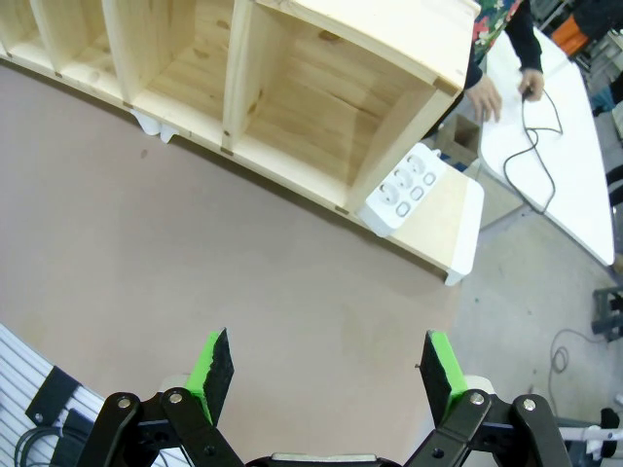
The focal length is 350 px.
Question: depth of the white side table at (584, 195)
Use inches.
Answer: Approximately 33.5 inches.

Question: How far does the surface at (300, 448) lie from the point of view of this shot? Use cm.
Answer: Approximately 43.9 centimeters.

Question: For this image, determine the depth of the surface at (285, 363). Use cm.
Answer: Approximately 47.6 centimeters.

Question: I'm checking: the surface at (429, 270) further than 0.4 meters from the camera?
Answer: Yes.

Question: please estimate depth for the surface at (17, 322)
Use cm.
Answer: Approximately 38.0 centimeters.

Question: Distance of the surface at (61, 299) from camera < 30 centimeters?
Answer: No.

